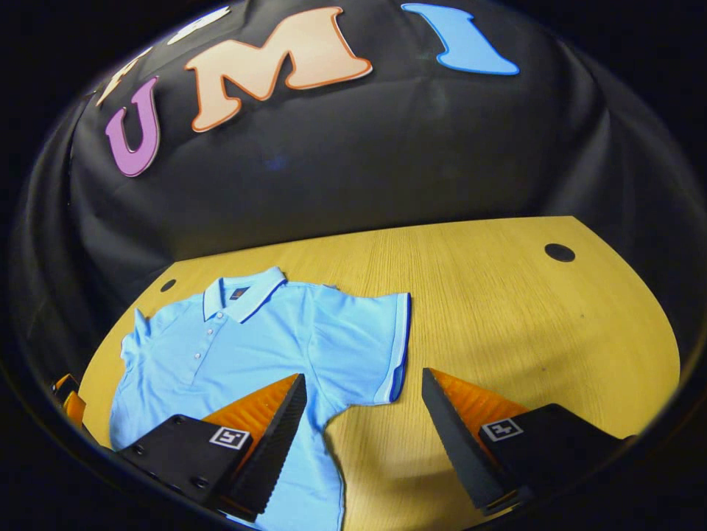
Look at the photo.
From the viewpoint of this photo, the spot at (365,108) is 32.3 centimeters away.
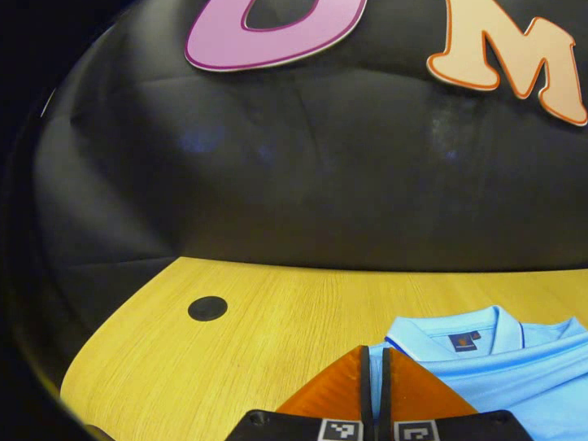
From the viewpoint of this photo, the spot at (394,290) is 31.9 centimeters away.
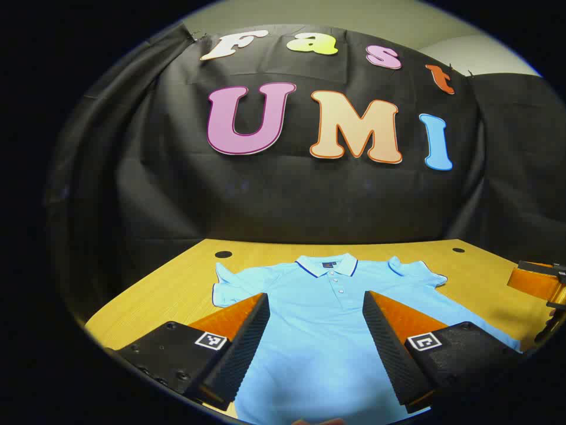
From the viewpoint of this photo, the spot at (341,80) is 51.3 centimeters away.
